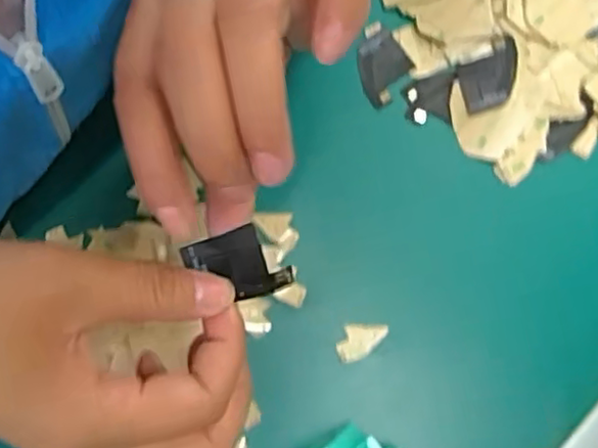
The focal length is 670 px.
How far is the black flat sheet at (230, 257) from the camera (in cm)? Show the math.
Endpoints: (180, 251), (293, 283)
Real size ~ 4.2 cm
Apparent size = sqrt((293 - 180)**2 + (283 - 251)**2) = 117 px
Depth = focal length * real size / apparent size = 670 * 4.2 / 117 = 24.1 cm
